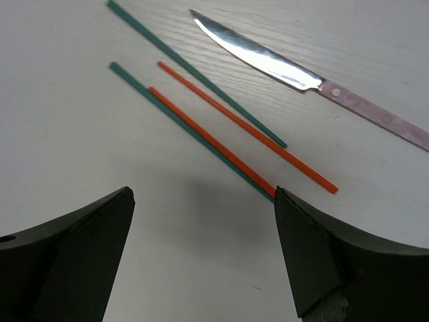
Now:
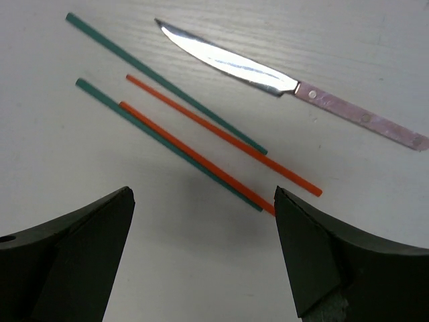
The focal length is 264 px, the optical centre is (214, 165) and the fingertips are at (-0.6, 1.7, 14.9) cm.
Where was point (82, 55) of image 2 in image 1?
[118, 40]
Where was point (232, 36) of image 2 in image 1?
[262, 31]
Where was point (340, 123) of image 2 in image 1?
[362, 122]
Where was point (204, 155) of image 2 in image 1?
[225, 145]
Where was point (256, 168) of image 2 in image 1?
[275, 162]
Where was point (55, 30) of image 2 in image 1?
[96, 15]
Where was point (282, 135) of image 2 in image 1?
[303, 130]
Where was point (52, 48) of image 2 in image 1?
[91, 32]
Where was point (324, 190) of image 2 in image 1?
[340, 188]
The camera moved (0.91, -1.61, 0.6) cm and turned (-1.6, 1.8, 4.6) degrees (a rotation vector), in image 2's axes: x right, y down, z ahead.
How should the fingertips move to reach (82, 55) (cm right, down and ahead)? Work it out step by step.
Same point in image 1: (118, 40)
Lens distortion: small
Corrected for the turn = (118, 40) rotated by (1.6, -1.8, -4.6) degrees = (97, 38)
Disparity in y = 38 - 55 = -17 px
Pixels from centre = 38 - 165 = -127 px
Depth = (focal length * move down - pixels from centre * move ahead) / disparity = (264 * (-1.61) - (-127) * 0.6) / (-17) = (-425.04 - (-76.2)) / (-17) = -348.84 / (-17) = 20.5 cm
Right of the camera ~ -10.5 cm
Down from the camera ~ -8.6 cm
Offset = (right, down, depth) - fingertips = (-10.5, -8.6, 20.5) - (-0.6, 1.7, 14.9) = (-9.9, -10.3, 5.6) cm
Is that point where the fingertips would close? no
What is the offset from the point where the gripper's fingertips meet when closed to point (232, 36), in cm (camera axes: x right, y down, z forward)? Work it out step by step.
Same point in image 1: (262, 31)
Lens distortion: small
Corrected for the turn = (262, 31) rotated by (1.6, -1.8, -4.6) degrees = (243, 19)
Disparity in y = 19 - 36 = -17 px
Pixels from centre = 19 - 165 = -146 px
Depth = (focal length * move down - pixels from centre * move ahead) / disparity = (264 * (-1.61) - (-146) * 0.6) / (-17) = (-425.04 - (-87.6)) / (-17) = -337.44 / (-17) = 19.8 cm
Right of the camera = (x - centre x) * depth / focal length = (232 - 214) * 19.8 / 264 = 1.4 cm
Down from the camera = (y - centre y) * depth / focal length = (36 - 165) * 19.8 / 264 = -9.7 cm
Offset = (right, down, depth) - fingertips = (1.4, -9.7, 19.8) - (-0.6, 1.7, 14.9) = (2.0, -11.4, 4.9) cm
Is that point where the fingertips would close? no
